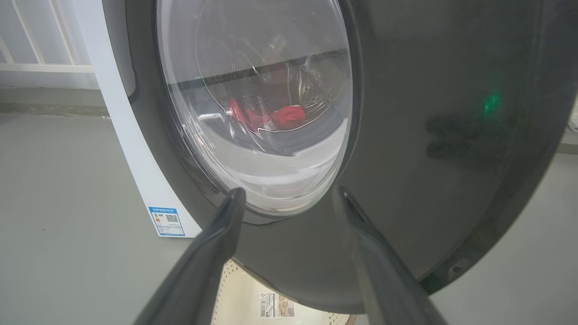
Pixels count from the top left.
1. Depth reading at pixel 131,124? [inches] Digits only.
14.9
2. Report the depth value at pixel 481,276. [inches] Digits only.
21.8
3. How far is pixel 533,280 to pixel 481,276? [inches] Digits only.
5.9
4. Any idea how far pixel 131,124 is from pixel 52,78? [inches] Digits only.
51.3
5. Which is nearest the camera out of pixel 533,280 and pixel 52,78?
pixel 533,280
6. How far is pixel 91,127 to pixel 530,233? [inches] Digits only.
71.9
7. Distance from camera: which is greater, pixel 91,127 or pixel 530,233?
pixel 91,127
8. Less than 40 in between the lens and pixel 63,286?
yes
